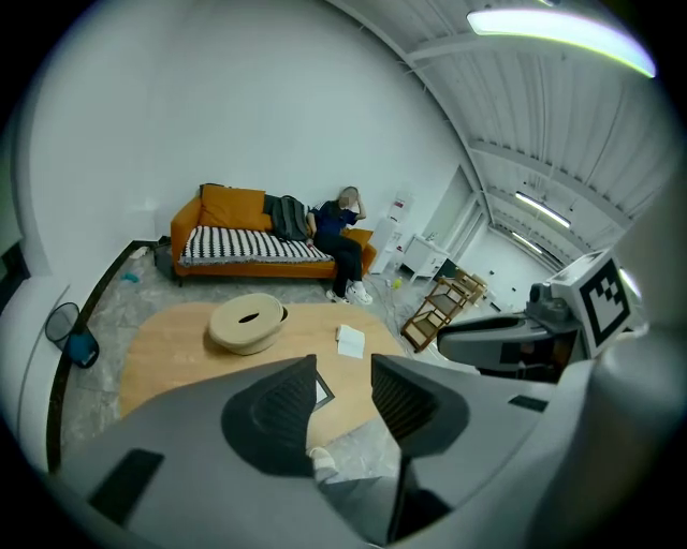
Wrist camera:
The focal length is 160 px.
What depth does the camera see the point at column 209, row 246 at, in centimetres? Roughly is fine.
84 centimetres
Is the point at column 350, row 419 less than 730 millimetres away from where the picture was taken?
Yes
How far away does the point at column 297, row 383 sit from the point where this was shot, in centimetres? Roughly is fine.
9 centimetres
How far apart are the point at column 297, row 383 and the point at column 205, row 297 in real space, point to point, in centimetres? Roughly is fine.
126 centimetres
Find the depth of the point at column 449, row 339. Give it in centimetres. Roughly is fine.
13 centimetres
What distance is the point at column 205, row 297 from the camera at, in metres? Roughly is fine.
0.93 metres
